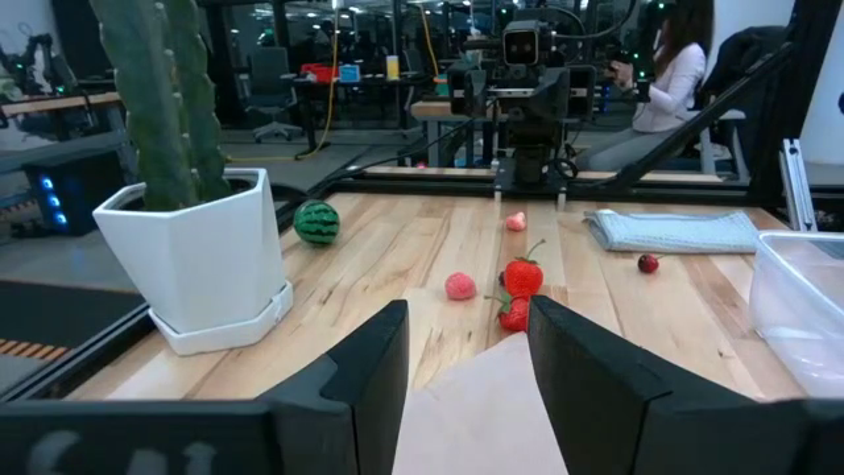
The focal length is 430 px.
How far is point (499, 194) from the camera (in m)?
0.741
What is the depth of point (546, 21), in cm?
54.9
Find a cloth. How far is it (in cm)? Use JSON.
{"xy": [640, 232], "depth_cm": 55.6}
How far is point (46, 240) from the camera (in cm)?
263.2
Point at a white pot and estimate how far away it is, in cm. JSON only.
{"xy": [198, 252], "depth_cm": 34.4}
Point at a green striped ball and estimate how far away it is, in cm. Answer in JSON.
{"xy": [318, 218], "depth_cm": 57.2}
